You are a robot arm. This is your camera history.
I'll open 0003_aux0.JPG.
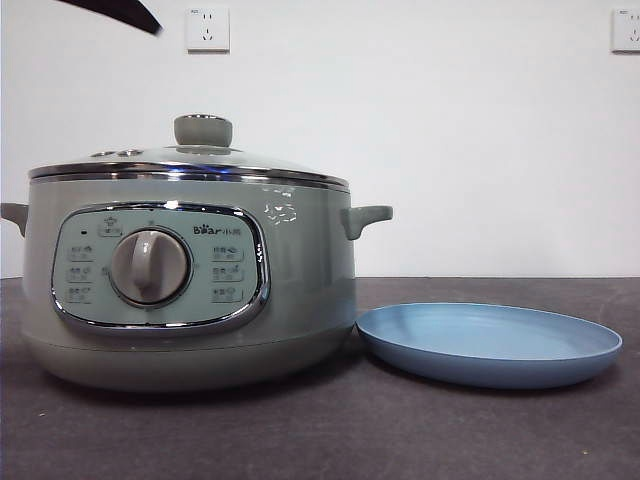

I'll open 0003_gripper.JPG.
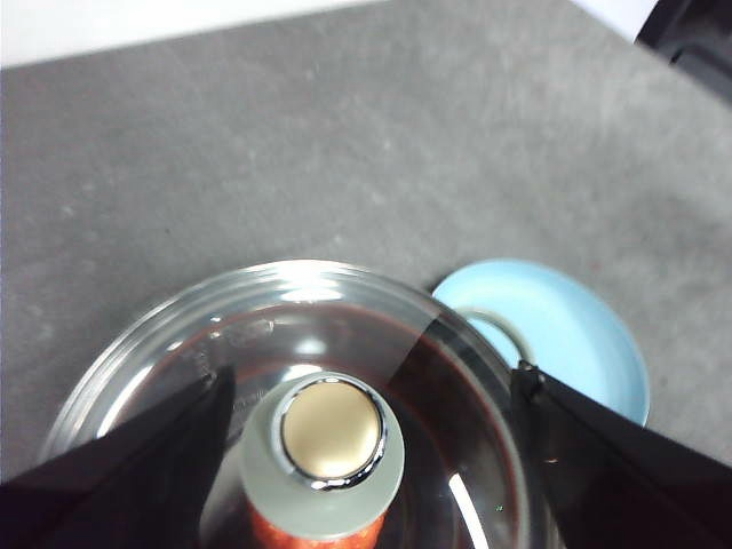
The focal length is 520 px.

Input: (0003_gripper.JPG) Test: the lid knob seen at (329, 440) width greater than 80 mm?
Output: no
